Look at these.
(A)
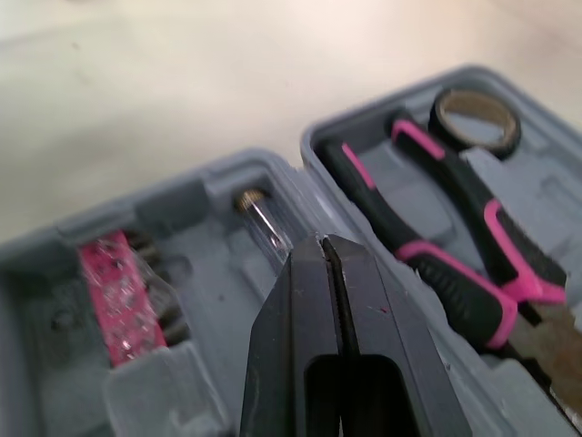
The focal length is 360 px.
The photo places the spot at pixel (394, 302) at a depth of 0.07 metres.
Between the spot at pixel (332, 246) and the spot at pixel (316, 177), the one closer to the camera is the spot at pixel (332, 246).
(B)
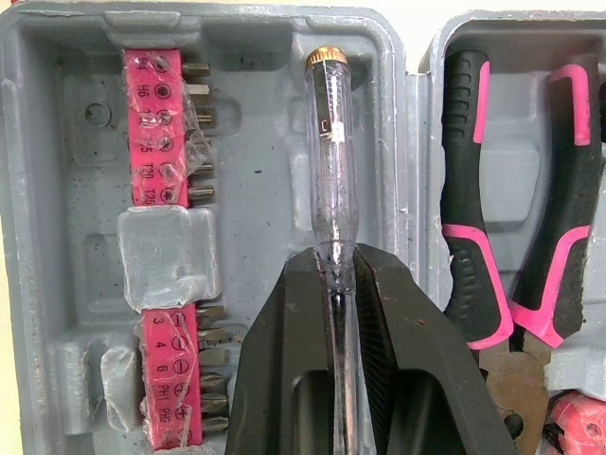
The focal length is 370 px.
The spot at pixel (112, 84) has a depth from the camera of 0.12 metres.
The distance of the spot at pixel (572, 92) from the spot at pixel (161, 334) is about 0.16 metres.
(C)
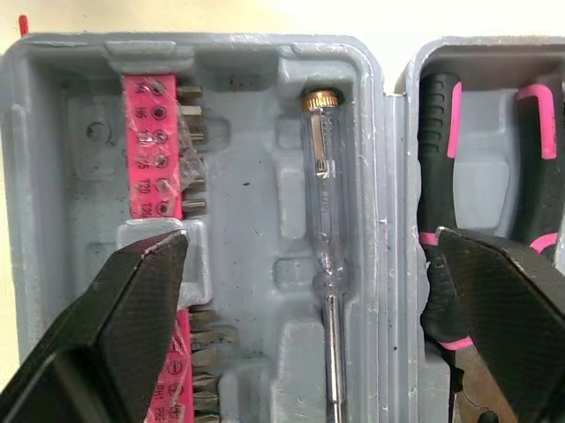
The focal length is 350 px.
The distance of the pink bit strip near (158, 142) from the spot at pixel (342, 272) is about 0.08 metres.
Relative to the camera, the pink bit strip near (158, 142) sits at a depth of 0.11 metres.
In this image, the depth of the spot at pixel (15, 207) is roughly 0.11 metres.
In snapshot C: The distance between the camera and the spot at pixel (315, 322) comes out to 0.12 metres.
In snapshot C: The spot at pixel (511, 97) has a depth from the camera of 0.13 metres.
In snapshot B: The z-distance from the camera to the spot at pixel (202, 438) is 0.12 metres.
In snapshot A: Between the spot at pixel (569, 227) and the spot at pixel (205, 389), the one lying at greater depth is the spot at pixel (569, 227).
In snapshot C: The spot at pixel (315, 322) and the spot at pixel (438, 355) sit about 0.05 metres from each other.
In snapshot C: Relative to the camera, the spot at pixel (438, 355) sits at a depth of 0.13 metres.
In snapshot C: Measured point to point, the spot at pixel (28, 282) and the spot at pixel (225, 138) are 0.08 metres apart.
